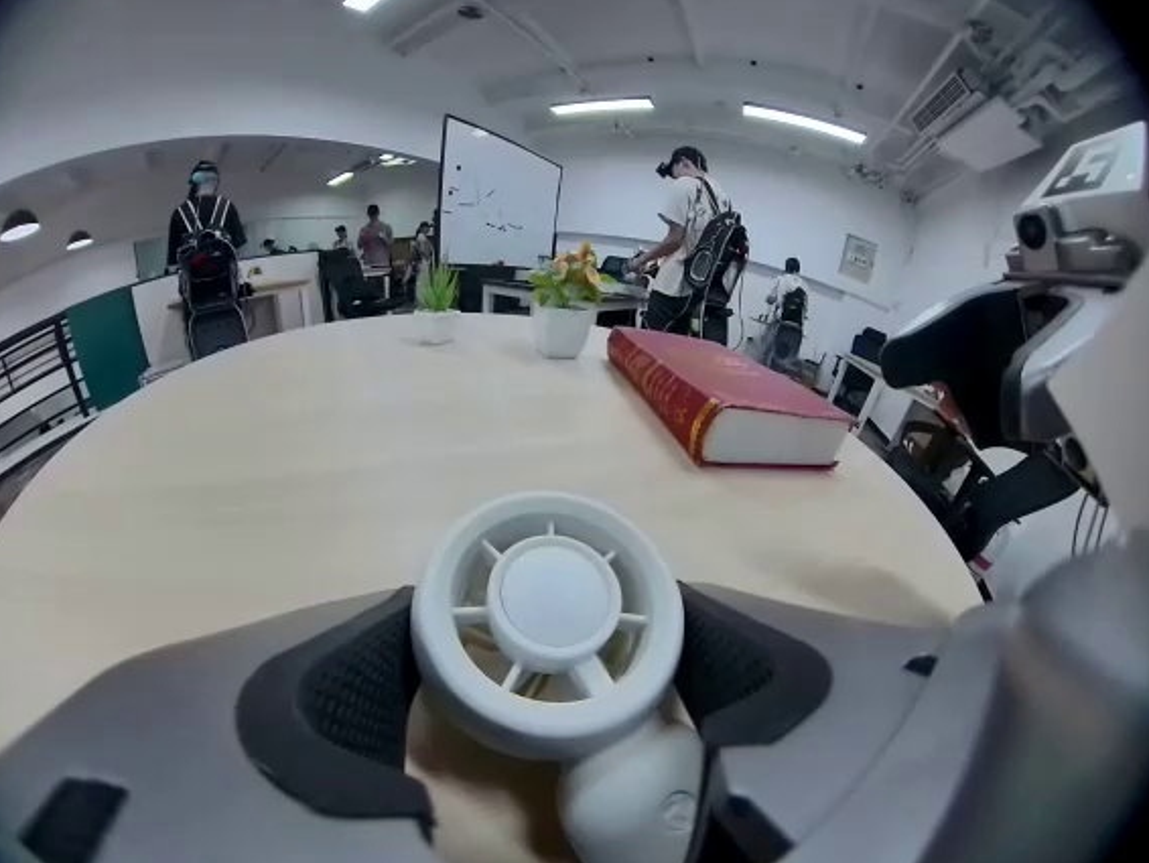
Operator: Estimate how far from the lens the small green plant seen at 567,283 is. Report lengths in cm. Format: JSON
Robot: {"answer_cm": 37.2}
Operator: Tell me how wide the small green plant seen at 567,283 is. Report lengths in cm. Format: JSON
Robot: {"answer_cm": 8.6}
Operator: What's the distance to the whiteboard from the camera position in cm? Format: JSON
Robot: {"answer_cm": 174.1}
